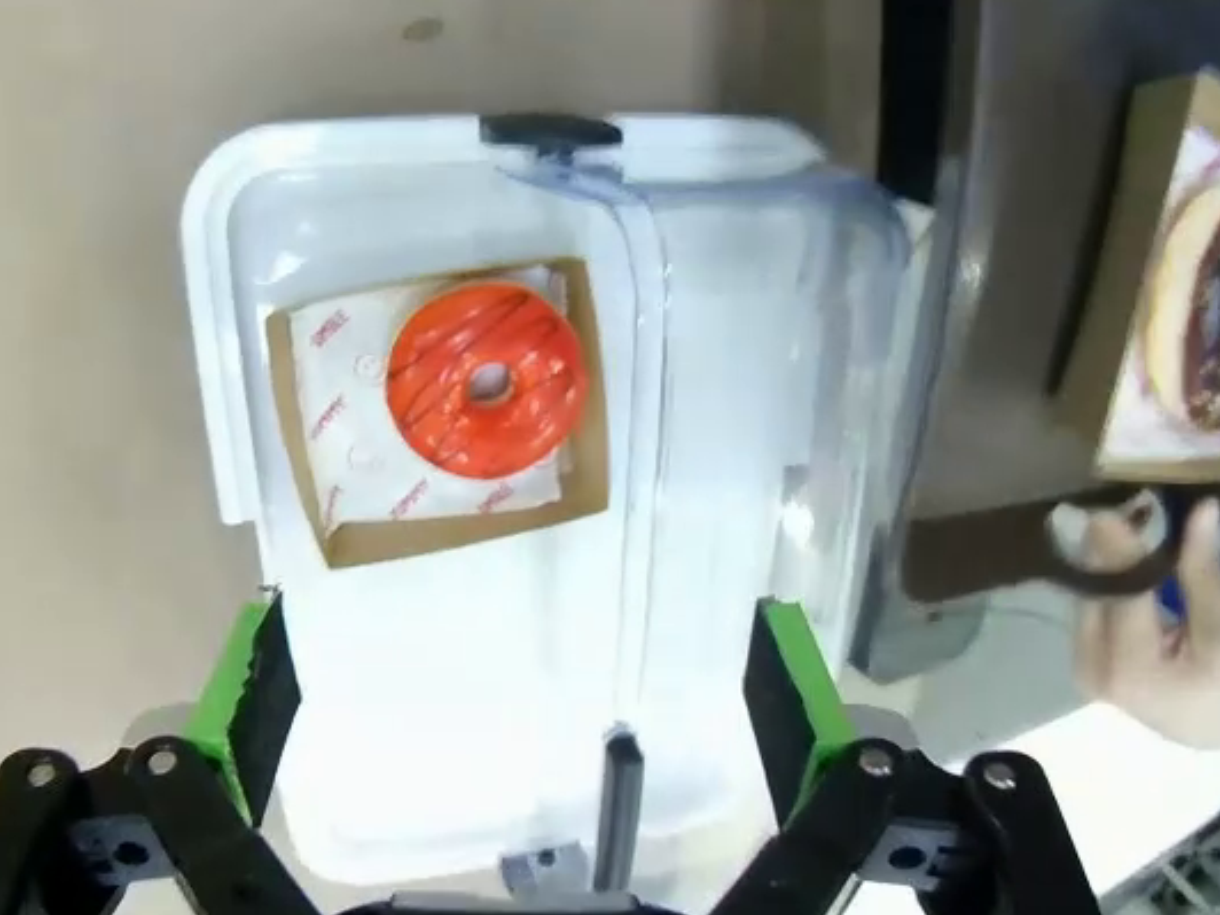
To grasp the red donut, what opening width is needed? (in cm) Round it. -> 9 centimetres
How wide must the gripper open to fit around the donut box located at (x=377, y=501)? (in cm) Round it. -> 15 centimetres
Estimate the distance from the camera to the donut box located at (x=377, y=501). (in cm) Round it. -> 40 centimetres
Estimate the distance that separates the donut box located at (x=377, y=501) and the cardboard box located at (x=1127, y=384). (in cm) Round it. -> 33 centimetres
